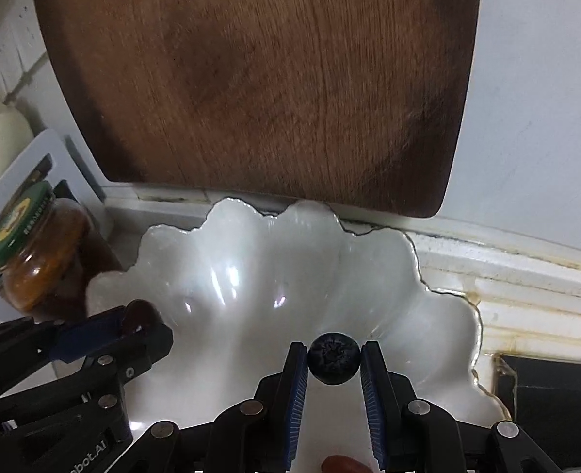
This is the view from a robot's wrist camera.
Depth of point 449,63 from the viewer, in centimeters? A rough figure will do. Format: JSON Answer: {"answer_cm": 8}
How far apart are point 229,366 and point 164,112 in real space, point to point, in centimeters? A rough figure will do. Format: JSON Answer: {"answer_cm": 17}
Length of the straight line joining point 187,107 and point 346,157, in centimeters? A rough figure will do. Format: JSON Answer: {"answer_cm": 9}
